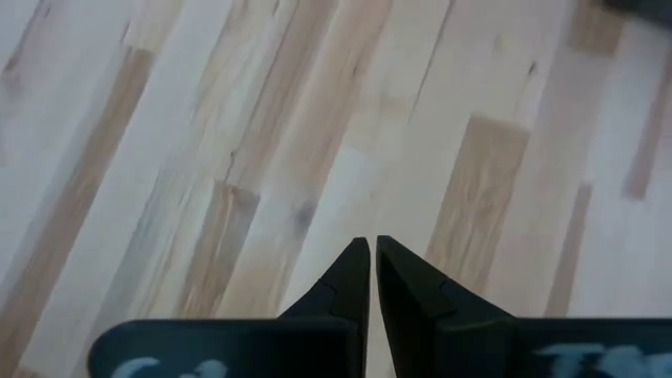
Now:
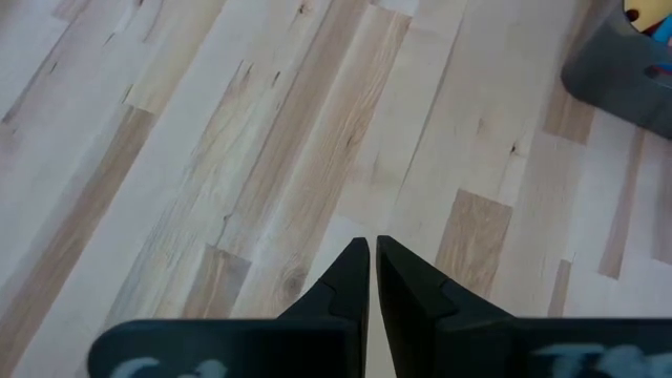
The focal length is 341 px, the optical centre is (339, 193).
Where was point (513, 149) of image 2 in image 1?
[532, 68]
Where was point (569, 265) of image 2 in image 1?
[590, 188]
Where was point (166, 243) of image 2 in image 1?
[176, 180]
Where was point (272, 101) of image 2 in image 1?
[273, 31]
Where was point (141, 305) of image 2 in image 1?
[156, 241]
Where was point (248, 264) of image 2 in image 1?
[257, 198]
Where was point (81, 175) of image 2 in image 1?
[88, 119]
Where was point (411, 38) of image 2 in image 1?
out of view
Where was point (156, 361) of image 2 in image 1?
on the gripper
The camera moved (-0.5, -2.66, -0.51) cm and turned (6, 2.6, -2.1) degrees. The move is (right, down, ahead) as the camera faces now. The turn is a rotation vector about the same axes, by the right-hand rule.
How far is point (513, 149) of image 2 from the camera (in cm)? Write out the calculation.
Same point in image 1: (532, 68)
Lens distortion: small
With the camera's turn undone = (532, 68) rotated by (-6, -2.6, 2.1) degrees = (510, 116)
Parallax in y = 116 - 149 = -33 px
Pixels from centre = 116 - 193 = -77 px
Depth = (focal length × move down - pixels from centre × move ahead) / parallax = (341 × (-2.66) - (-77) × (-0.51)) / (-33) = (-907.06 - 39.27) / (-33) = -946.33 / (-33) = 28.7 cm
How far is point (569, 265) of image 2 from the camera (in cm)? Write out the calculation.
Same point in image 1: (590, 188)
Lens distortion: small
With the camera's turn undone = (590, 188) rotated by (-6, -2.6, 2.1) degrees = (567, 232)
Parallax in y = 232 - 265 = -33 px
Pixels from centre = 232 - 193 = 39 px
Depth = (focal length × move down - pixels from centre × move ahead) / parallax = (341 × (-2.66) - 39 × (-0.51)) / (-33) = (-907.06 - (-19.89)) / (-33) = -887.17 / (-33) = 26.9 cm
